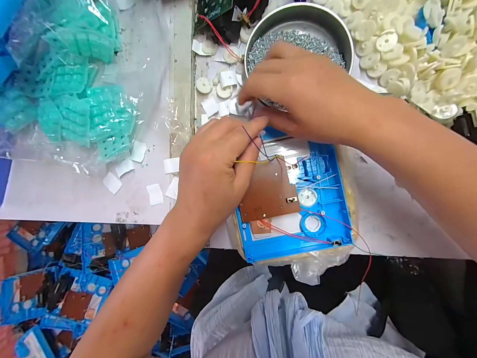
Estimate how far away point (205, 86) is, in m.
0.292
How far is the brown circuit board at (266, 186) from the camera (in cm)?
25.4
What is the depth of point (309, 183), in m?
0.243
